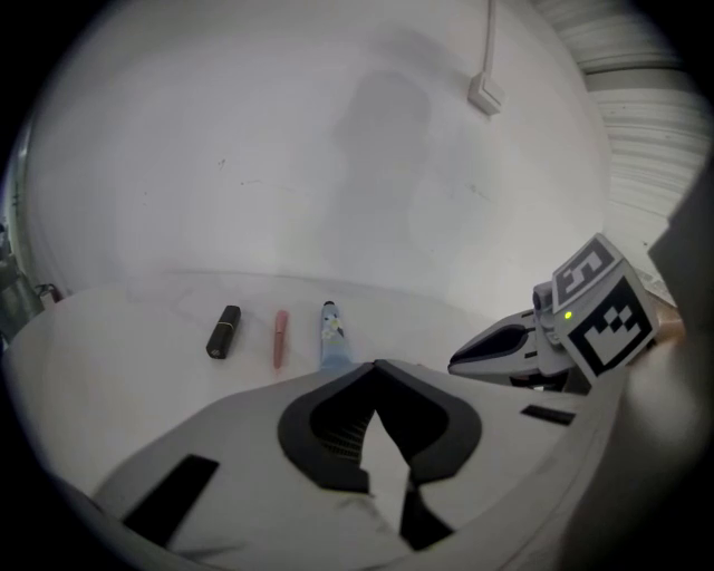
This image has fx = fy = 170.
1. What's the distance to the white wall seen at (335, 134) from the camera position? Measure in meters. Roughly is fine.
Its depth is about 0.25 meters.
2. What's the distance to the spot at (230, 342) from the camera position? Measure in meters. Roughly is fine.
Its depth is about 0.16 meters.
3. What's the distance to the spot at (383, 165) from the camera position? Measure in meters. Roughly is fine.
Its depth is about 0.30 meters.
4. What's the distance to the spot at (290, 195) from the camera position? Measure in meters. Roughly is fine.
Its depth is about 0.29 meters.
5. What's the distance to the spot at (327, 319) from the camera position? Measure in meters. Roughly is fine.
Its depth is about 0.24 meters.
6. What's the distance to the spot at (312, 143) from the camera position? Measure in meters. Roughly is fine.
Its depth is about 0.25 meters.
